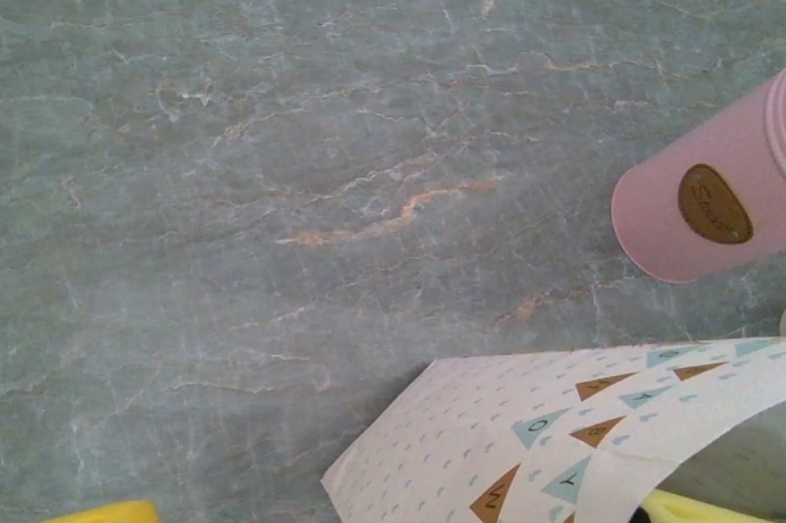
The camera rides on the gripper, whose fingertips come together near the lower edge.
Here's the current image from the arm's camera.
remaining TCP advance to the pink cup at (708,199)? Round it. Only counting the approach direction, the pink cup at (708,199) is forward of the fingertip plane by 27 centimeters.
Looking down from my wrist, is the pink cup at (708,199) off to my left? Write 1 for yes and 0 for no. 0
